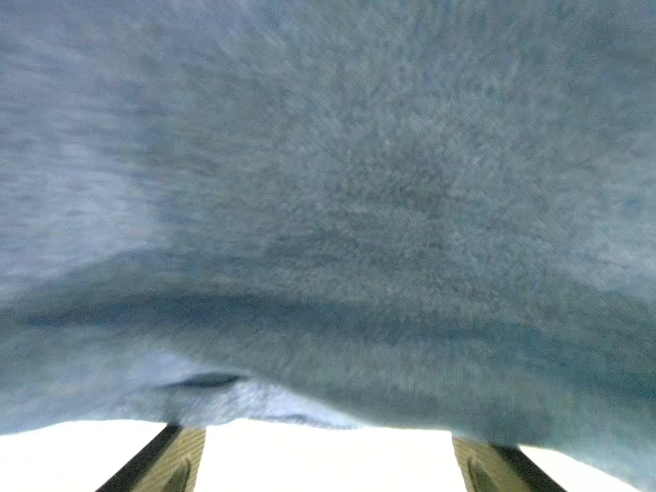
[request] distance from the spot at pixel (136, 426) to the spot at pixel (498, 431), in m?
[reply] 0.143 metres
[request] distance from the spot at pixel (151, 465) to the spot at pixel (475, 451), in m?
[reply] 0.085 metres
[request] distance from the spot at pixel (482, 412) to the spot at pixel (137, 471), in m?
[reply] 0.090 metres
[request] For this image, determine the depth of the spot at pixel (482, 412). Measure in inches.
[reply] 3.1 inches
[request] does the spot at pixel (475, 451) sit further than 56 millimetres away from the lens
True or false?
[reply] True
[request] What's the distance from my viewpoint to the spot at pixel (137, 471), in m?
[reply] 0.063 metres
